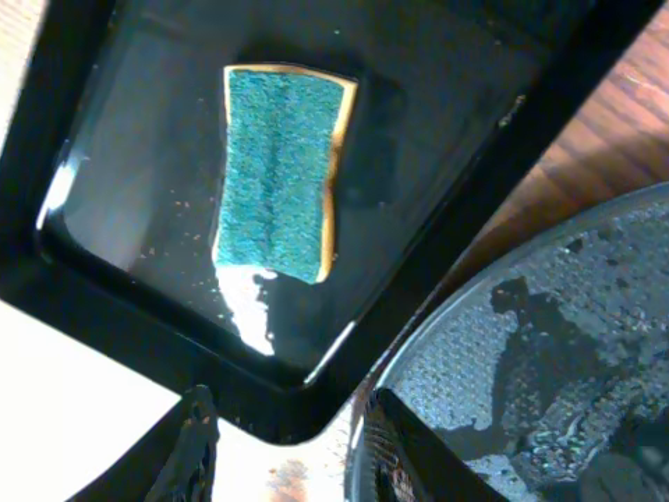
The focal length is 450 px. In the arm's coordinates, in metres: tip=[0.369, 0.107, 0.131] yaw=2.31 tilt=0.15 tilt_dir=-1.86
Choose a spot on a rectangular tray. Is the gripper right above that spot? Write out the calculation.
Rectangular tray: pixel (475, 71)
Where the gripper would land: (308, 245)
Offset right in the image: about 0.069 m
Offset up in the image: about 0.075 m
Image right, in the arm's axes = (cos(yaw), sin(yaw)) = (cos(2.31), sin(2.31)) = (-0.674, 0.739)
Image up, in the arm's axes = (-sin(yaw), cos(yaw)) = (-0.739, -0.674)
Move = offset right * image right + offset up * image up = 0.069 * (-0.674, 0.739) + 0.075 * (-0.739, -0.674) = (-0.102, 0.000) m
New position = tip + move = (0.369, 0.107) + (-0.102, 0.000) = (0.267, 0.107) m
Length of the move = sqrt((-0.102)^2 + 0.000^2) = 0.102 m
Lined up (within 0.02 m)? 0.102 >= 0.02, so no
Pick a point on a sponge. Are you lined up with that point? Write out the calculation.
Sponge: pixel (287, 102)
Where the gripper would land: (308, 245)
Offset right in the image: about -0.009 m
Offset up in the image: about 0.061 m
Image right, in the arm's axes = (cos(yaw), sin(yaw)) = (cos(2.31), sin(2.31)) = (-0.674, 0.739)
Image up, in the arm's axes = (-sin(yaw), cos(yaw)) = (-0.739, -0.674)
Move = offset right * image right + offset up * image up = -0.009 * (-0.674, 0.739) + 0.061 * (-0.739, -0.674) = (-0.039, -0.048) m
New position = tip + move = (0.369, 0.107) + (-0.039, -0.048) = (0.330, 0.059) m
Length of the move = sqrt((-0.039)^2 + (-0.048)^2) = 0.062 m
Lined up (within 0.02 m)? 0.062 >= 0.02, so no
